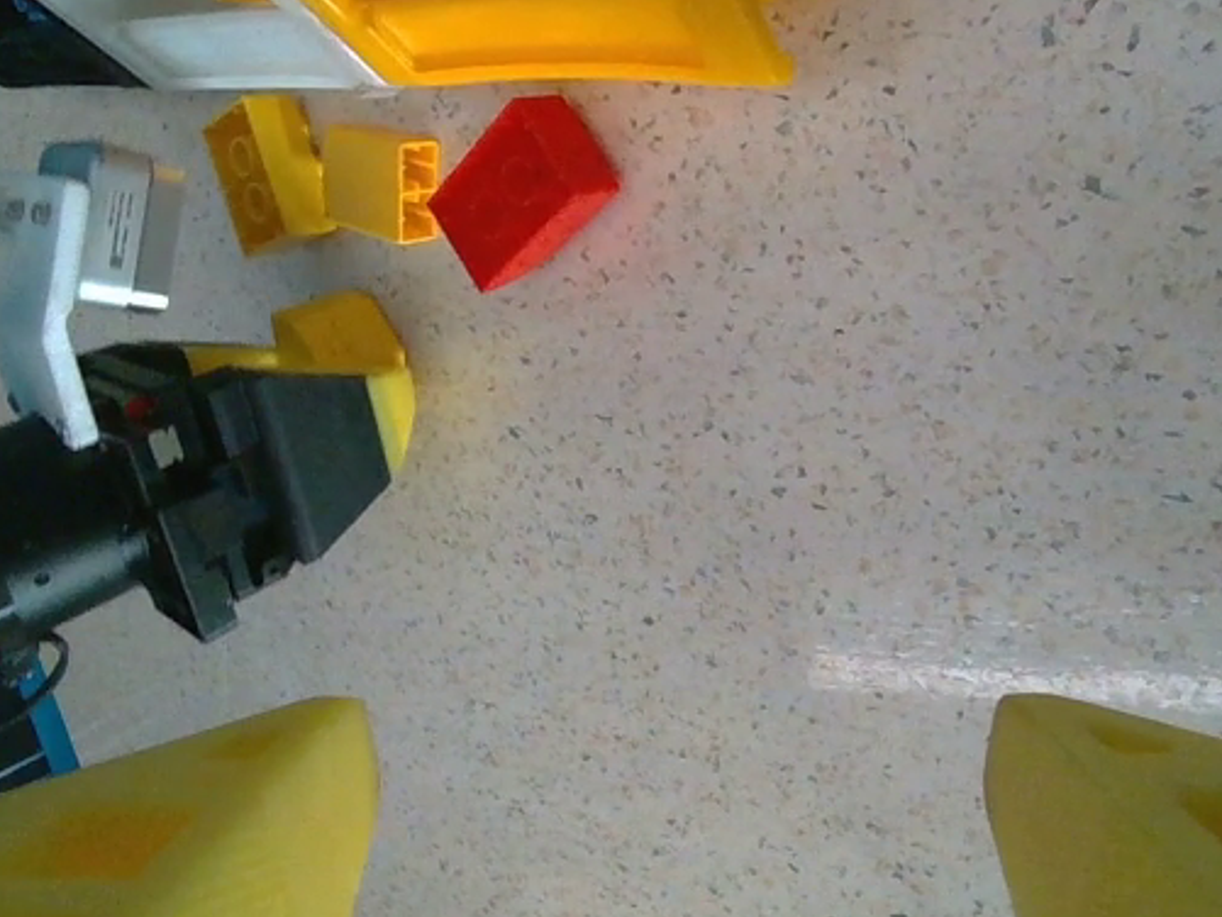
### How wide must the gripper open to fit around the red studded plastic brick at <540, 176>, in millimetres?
Approximately 35 millimetres.

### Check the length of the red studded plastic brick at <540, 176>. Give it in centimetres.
Estimated 5.0 centimetres.

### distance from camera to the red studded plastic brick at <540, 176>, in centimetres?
Around 24.9 centimetres.

